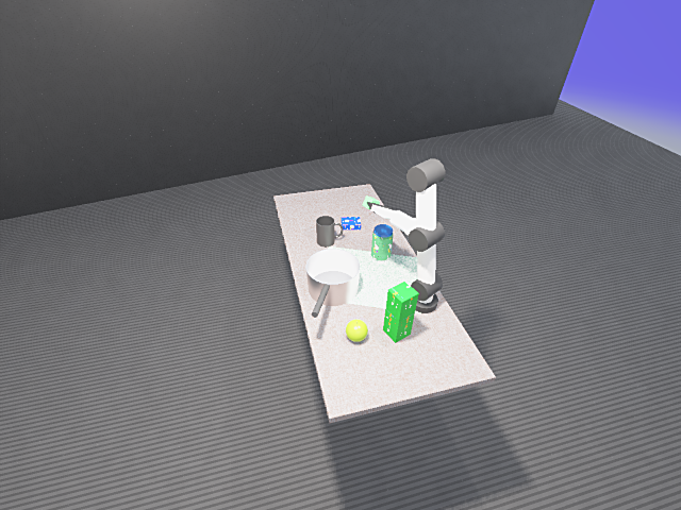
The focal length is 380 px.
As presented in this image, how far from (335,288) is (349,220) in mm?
529

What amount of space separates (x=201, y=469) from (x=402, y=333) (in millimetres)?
1205

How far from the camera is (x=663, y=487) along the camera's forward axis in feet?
5.62

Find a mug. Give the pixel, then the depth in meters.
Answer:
(327, 233), 1.637 meters

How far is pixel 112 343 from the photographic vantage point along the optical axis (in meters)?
2.28

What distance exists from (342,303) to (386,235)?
0.33 metres

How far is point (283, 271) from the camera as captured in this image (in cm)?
279.1

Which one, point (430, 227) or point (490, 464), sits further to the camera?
point (490, 464)

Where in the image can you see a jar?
(382,242)

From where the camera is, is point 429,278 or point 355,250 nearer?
point 429,278

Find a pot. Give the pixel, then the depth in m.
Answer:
(332,272), 1.553 m

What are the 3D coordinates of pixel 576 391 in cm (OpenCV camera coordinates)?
(127.6, 74.1, 207.2)

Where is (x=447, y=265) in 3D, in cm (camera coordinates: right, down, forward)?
(80.1, 7.6, 286.5)

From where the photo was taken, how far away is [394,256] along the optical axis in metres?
1.64

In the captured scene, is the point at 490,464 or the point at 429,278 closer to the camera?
the point at 429,278

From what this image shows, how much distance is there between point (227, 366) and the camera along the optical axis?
2172 millimetres

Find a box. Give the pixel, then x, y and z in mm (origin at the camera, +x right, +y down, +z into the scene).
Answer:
(400, 311), at (187, 177, 1188)

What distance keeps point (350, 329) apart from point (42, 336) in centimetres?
214.1

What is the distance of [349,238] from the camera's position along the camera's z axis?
5.699ft

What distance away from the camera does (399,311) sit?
1193mm

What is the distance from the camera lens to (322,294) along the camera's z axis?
1.28 metres
